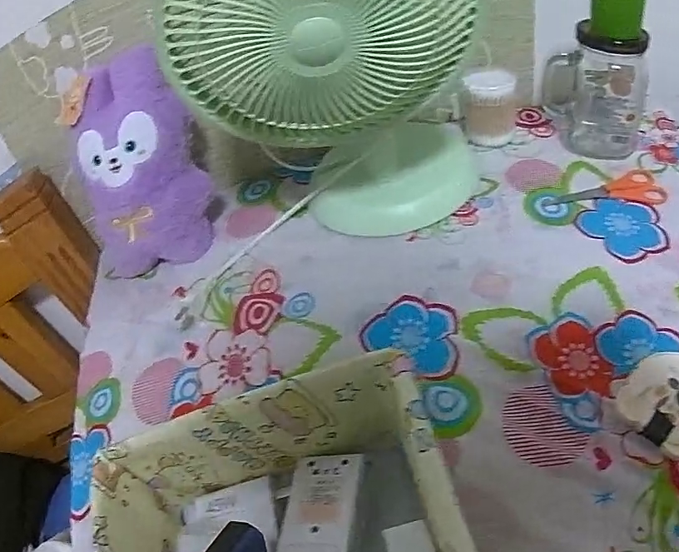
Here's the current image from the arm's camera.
closest to cam between the surface at (242, 476) and the surface at (468, 72)?
[A] the surface at (242, 476) [B] the surface at (468, 72)
Answer: A
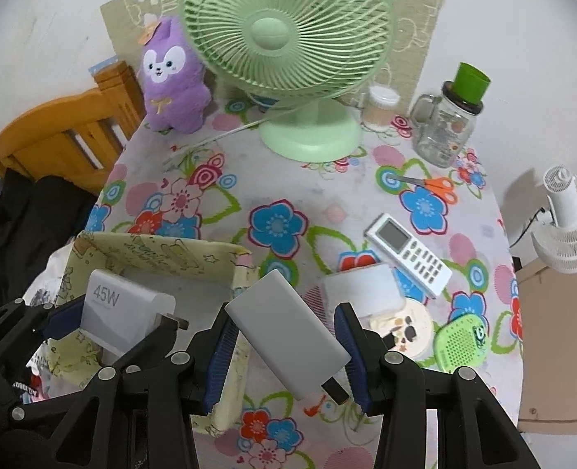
closest to cam between the surface at (95, 182) and the surface at (395, 253)?
[A] the surface at (395, 253) [B] the surface at (95, 182)
Answer: A
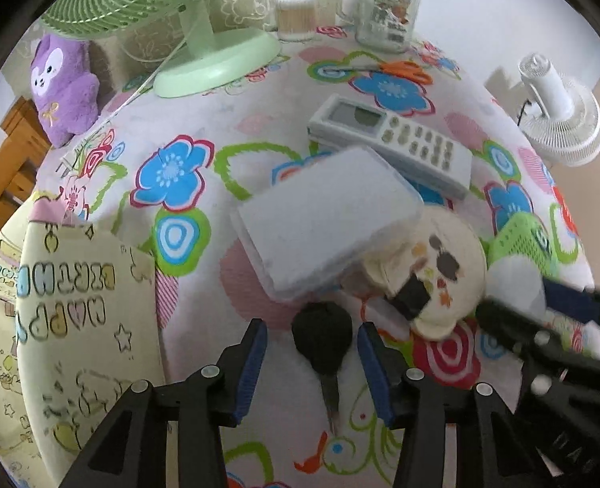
closest to cam between the surface at (250, 437) and the surface at (225, 414)?
[A] the surface at (250, 437) [B] the surface at (225, 414)
Answer: B
